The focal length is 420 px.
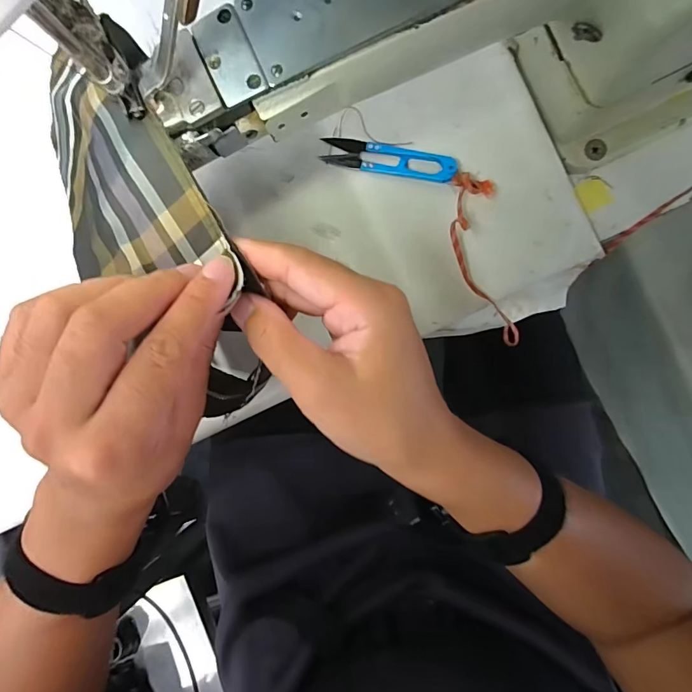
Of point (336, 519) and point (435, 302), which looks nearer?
point (435, 302)

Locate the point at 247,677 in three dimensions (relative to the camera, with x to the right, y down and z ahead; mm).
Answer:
(-98, 332, 416)

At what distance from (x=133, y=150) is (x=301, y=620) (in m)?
0.415

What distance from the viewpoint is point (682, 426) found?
56.0 cm

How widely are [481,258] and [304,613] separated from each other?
1.191 feet

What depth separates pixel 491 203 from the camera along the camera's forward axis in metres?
0.302

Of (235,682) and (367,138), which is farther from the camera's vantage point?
(235,682)

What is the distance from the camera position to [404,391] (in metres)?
0.196

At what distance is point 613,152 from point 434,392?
24.7cm

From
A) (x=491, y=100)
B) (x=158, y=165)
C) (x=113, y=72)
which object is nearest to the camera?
(x=113, y=72)

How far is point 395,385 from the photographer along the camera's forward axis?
192 mm

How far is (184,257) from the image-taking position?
19.8cm

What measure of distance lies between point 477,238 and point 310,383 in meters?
0.189

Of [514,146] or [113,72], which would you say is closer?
[113,72]

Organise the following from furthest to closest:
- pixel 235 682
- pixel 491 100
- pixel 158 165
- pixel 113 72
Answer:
1. pixel 235 682
2. pixel 491 100
3. pixel 158 165
4. pixel 113 72

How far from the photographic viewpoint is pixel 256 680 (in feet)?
1.359

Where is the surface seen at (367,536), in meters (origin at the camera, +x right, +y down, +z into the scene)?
(0.022, 0.187, 0.409)

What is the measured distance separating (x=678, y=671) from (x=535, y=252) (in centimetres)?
26.1

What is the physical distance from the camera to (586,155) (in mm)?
308

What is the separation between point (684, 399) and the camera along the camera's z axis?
0.530m

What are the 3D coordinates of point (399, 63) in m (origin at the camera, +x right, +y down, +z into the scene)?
(0.026, -0.136, 0.200)

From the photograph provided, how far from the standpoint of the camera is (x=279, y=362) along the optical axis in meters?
0.187

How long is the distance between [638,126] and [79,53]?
345 millimetres
